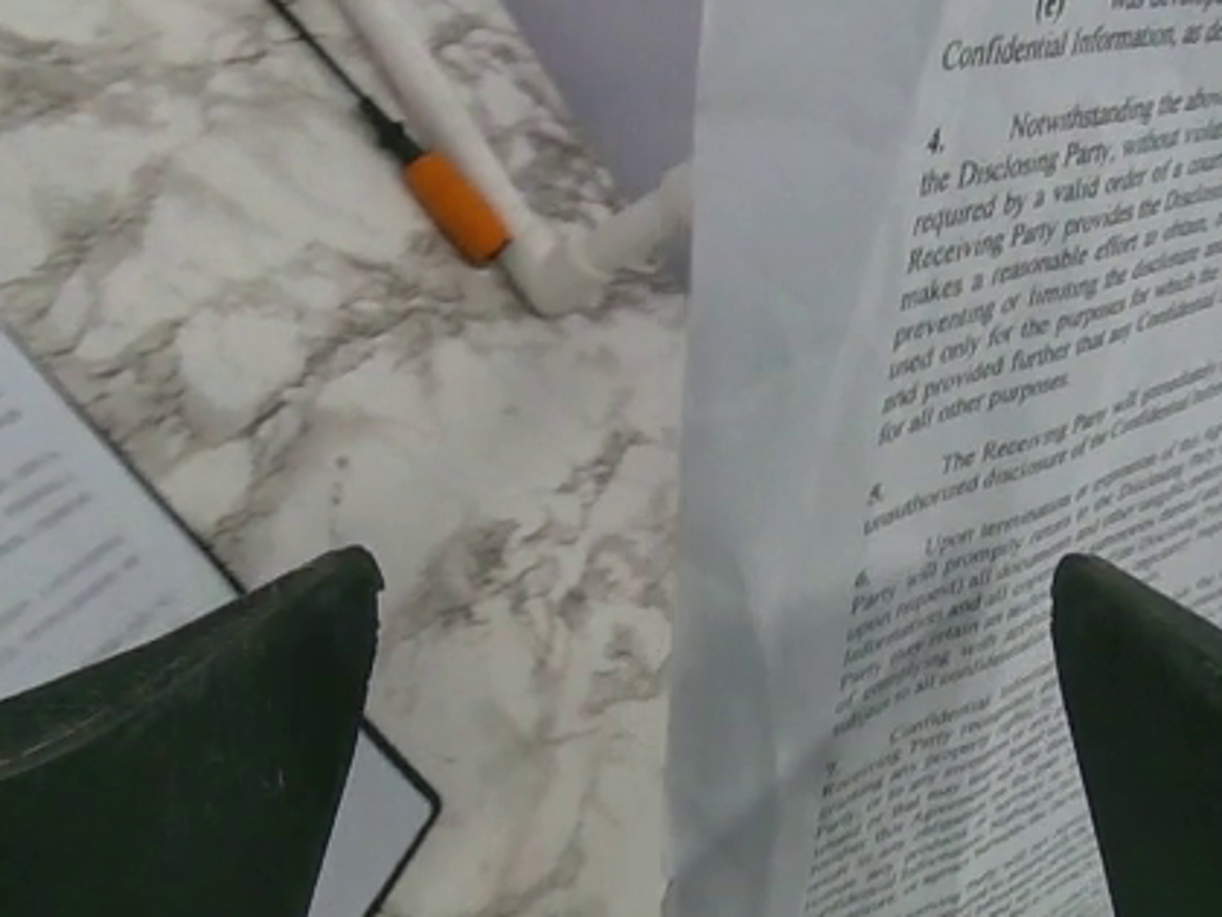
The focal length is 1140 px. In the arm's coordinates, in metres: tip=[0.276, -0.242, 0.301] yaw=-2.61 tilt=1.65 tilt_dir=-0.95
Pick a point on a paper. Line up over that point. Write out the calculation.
Paper: at (1086, 10)
Where the gripper would land: (711, 577)
Offset right in the image ≈ -0.022 m, after correcting for the viewing angle (in raw pixels, the point is right of the landing spot)
Offset up in the image ≈ 0.027 m
Image right, in the arm's axes = (cos(yaw), sin(yaw)) = (cos(-2.61), sin(-2.61)) = (-0.862, -0.507)
Image up, in the arm's axes = (-sin(yaw), cos(yaw)) = (0.507, -0.862)
Move = offset right * image right + offset up * image up = -0.022 * (-0.862, -0.507) + 0.027 * (0.507, -0.862) = (0.033, -0.012) m
New position = tip + move = (0.276, -0.242) + (0.033, -0.012) = (0.309, -0.254) m
Length of the move = sqrt(0.033^2 + (-0.012)^2) = 0.035 m
Lined up to begin with (within 0.02 m)? 0.035 >= 0.02, so no
